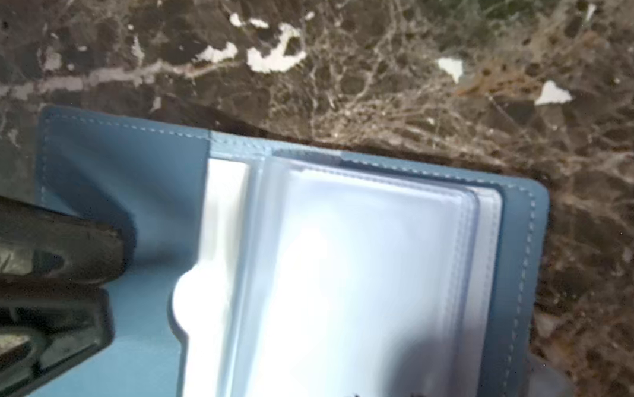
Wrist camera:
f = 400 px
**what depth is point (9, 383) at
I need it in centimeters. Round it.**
10 centimeters.

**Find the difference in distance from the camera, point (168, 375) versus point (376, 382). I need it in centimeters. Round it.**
3 centimeters.

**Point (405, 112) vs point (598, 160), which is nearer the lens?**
Point (598, 160).

